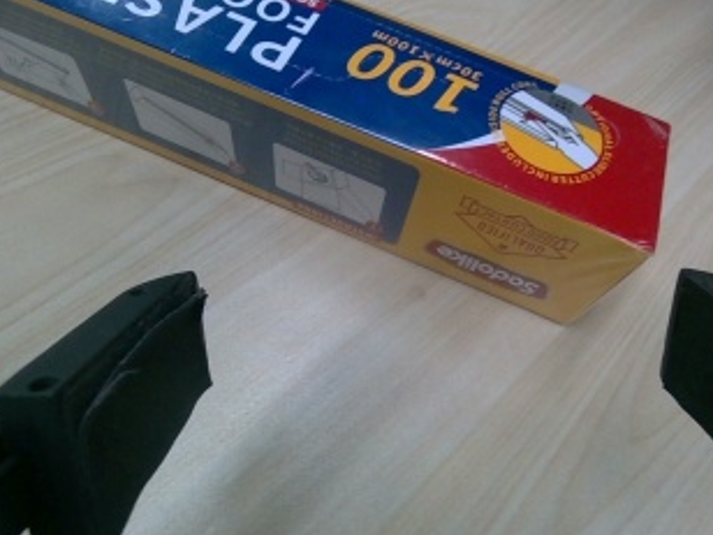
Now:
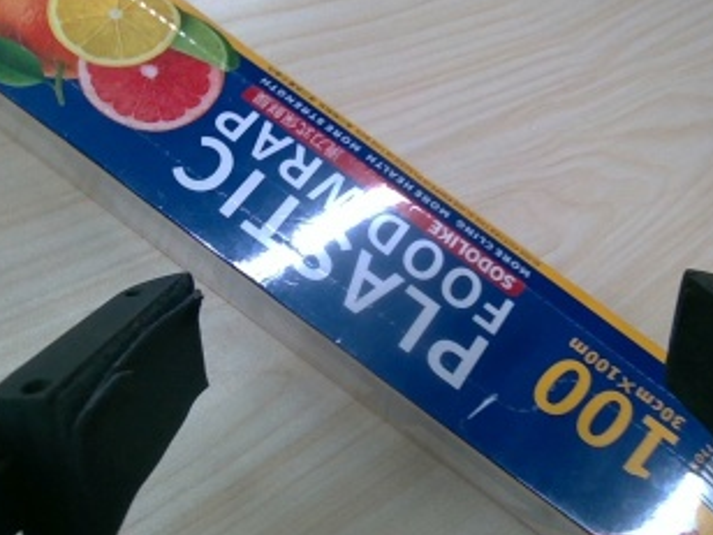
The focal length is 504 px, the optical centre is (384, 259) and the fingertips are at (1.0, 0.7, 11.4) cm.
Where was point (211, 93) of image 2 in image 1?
out of view
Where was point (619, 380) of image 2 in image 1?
[420, 53]
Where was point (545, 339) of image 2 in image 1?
[351, 33]
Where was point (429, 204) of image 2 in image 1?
out of view
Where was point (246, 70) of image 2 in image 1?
out of view
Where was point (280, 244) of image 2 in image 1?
out of view
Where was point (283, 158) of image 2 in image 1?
out of view
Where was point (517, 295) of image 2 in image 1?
[322, 9]
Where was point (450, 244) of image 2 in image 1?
out of view
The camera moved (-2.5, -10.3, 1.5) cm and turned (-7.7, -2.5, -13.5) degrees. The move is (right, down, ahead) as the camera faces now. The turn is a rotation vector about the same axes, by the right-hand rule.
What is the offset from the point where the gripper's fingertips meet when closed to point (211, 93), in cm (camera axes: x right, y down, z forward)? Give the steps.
Match in image 1: out of view, so can't triangulate
Depth by eye ~ 12.2 cm
Right of the camera = (x - centre x) * depth / focal length = (211 - 384) * 12.2 / 504 = -4.2 cm
Down from the camera = (y - centre y) * depth / focal length = (93 - 259) * 12.2 / 504 = -4.0 cm
Offset = (right, down, depth) - fingertips = (-4.2, -4.0, 12.2) - (1.0, 0.7, 11.4) = (-5.2, -4.7, 0.8) cm
Between the fingers? no
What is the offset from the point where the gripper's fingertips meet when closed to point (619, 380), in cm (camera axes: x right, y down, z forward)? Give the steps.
Match in image 1: (420, 53)
Lens distortion: small
Without the rotation = (420, 53) rotated by (7.7, 2.5, 13.5) degrees = (504, -14)
Shift in y = -14 - 380 = -394 px
Pixels from centre = -14 - 259 = -273 px
Depth = (focal length * move down - pixels from centre * move ahead) / shift = (504 * (-10.3) - (-273) * 1.5) / (-394) = (-5191.2 - (-409.5)) / (-394) = -4781.7 / (-394) = 12.1 cm
Right of the camera = (x - centre x) * depth / focal length = (619 - 384) * 12.1 / 504 = 5.6 cm
Down from the camera = (y - centre y) * depth / focal length = (380 - 259) * 12.1 / 504 = 2.9 cm
Offset = (right, down, depth) - fingertips = (5.6, 2.9, 12.1) - (1.0, 0.7, 11.4) = (4.6, 2.2, 0.7) cm
Between the fingers? no
